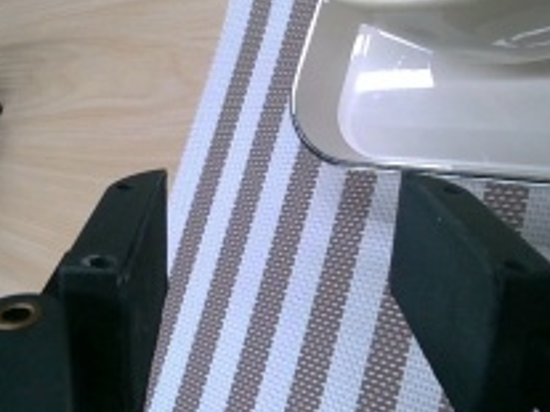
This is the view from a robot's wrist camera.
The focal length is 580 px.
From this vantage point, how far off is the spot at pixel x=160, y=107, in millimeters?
266
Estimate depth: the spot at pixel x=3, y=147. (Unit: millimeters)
351
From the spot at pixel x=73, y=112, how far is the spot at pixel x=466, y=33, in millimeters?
245
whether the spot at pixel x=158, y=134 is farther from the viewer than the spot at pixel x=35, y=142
No.
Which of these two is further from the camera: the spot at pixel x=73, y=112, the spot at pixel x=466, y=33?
spot at pixel x=73, y=112
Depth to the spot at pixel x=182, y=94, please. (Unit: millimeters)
260
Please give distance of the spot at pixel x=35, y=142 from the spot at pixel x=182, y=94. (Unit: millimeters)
120
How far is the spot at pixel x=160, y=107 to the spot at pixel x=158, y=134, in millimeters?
14
